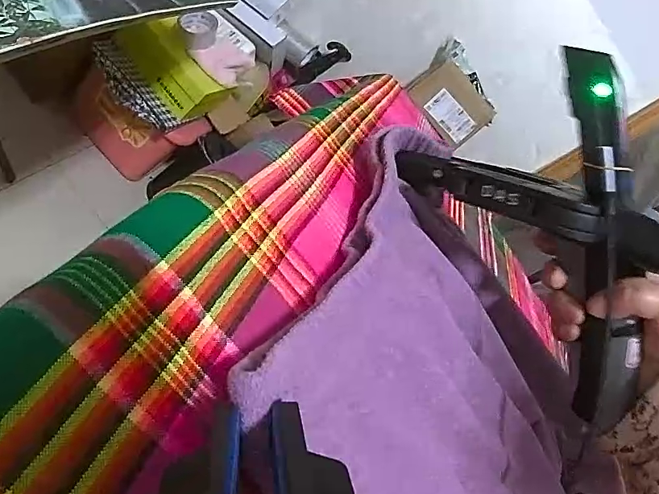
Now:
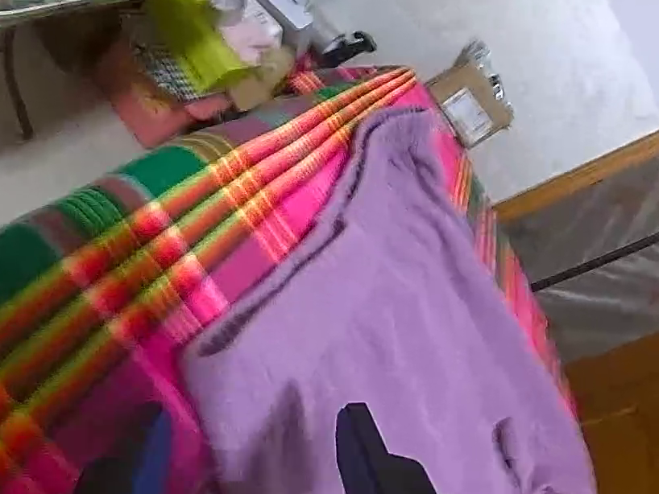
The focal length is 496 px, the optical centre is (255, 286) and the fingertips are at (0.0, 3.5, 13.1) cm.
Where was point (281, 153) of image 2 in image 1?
[285, 186]
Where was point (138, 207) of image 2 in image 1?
[145, 272]
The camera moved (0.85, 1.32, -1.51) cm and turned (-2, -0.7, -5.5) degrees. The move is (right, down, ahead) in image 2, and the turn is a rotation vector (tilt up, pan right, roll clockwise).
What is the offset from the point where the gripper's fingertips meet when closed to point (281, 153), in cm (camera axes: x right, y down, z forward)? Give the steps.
Same point in image 1: (285, 186)
Lens distortion: small
Corrected for the turn = (285, 186) rotated by (2, 0.7, 5.5) degrees = (302, 171)
Parallax in x = 302 - 281 = 21 px
Pixels from centre = 302 - 255 = 47 px
Depth = (focal length * move right - pixels from centre * move ahead) / parallax = (496 * 0.85 - 47 * (-1.51)) / 21 = (421.6 - (-70.97)) / 21 = 492.57 / 21 = 23.5 cm
Right of the camera ~ 1.2 cm
Down from the camera ~ -6.5 cm
From the fingertips = (right, down, depth) - fingertips = (1.2, -6.5, 23.5) - (0.0, 3.5, 13.1) = (1.2, -10.0, 10.4) cm
Between the fingers? no
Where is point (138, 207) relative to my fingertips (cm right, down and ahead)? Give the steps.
Same point in image 1: (145, 272)
Lens distortion: small
Corrected for the turn = (145, 272) rotated by (2, 0.7, 5.5) degrees = (154, 245)
Parallax in y = 245 - 207 = 38 px
Pixels from centre = 245 - 286 = -41 px
Depth = (focal length * move down - pixels from centre * move ahead) / parallax = (496 * 1.32 - (-41) * (-1.51)) / 38 = (654.72 - 61.91) / 38 = 592.81 / 38 = 15.6 cm
Right of the camera ~ -3.8 cm
Down from the camera ~ -2.6 cm
From the fingertips = (right, down, depth) - fingertips = (-3.8, -2.6, 15.6) - (0.0, 3.5, 13.1) = (-3.8, -6.1, 2.5) cm
Between the fingers? no
